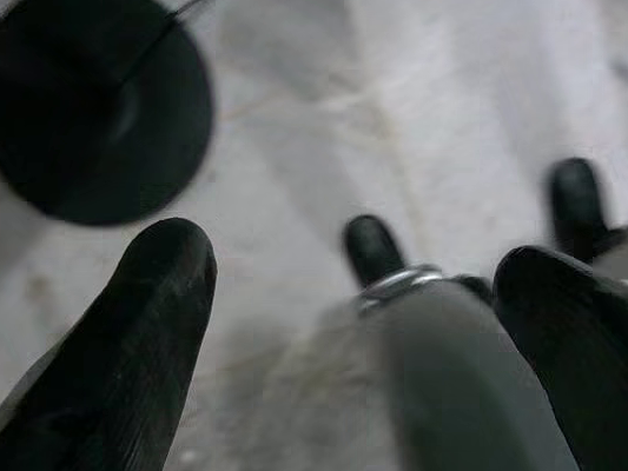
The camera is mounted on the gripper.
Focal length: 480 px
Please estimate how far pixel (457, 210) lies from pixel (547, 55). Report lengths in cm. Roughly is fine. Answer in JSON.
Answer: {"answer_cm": 22}
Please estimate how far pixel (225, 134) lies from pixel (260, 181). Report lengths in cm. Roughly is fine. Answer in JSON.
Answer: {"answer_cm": 7}
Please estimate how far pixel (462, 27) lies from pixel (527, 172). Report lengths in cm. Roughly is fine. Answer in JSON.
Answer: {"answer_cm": 20}
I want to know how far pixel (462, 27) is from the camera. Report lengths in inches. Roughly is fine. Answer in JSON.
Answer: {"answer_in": 23}
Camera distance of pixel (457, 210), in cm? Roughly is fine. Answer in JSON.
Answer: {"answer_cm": 60}
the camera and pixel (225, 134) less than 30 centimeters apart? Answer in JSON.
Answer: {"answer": false}
